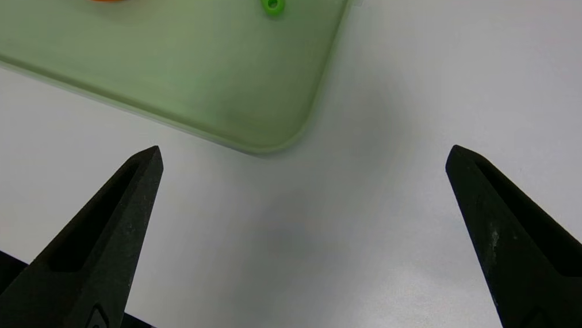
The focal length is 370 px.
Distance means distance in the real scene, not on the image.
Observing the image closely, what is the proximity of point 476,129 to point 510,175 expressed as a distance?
33 millimetres

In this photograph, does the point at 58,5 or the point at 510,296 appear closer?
the point at 510,296

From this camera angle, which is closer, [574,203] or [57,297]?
[57,297]

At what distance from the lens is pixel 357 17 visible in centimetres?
24.1

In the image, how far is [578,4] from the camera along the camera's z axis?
22.1 centimetres

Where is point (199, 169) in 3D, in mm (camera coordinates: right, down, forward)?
(-64, 4, 256)

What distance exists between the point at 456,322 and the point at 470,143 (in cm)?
10.8

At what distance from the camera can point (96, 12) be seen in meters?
0.269

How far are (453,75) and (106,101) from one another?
234 mm

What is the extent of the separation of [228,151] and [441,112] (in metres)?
0.137

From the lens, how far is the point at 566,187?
21.9 centimetres

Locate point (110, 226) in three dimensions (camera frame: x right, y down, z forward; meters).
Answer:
(-0.040, 0.014, 0.081)

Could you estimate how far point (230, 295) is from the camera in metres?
0.250

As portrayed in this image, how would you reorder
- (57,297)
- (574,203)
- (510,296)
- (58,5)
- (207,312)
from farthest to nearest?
(58,5)
(207,312)
(574,203)
(510,296)
(57,297)

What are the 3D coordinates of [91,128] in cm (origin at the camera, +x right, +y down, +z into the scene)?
(-14.9, -2.7, 27.1)

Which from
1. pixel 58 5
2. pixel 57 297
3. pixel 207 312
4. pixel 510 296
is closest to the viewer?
pixel 57 297

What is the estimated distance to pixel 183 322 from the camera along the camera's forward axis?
0.255 m

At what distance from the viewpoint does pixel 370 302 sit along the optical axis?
0.235m

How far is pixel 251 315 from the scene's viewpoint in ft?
0.812

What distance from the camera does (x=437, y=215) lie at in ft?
0.755

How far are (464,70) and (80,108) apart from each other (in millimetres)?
265

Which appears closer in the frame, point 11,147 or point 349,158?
point 349,158

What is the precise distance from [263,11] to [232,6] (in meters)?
0.022
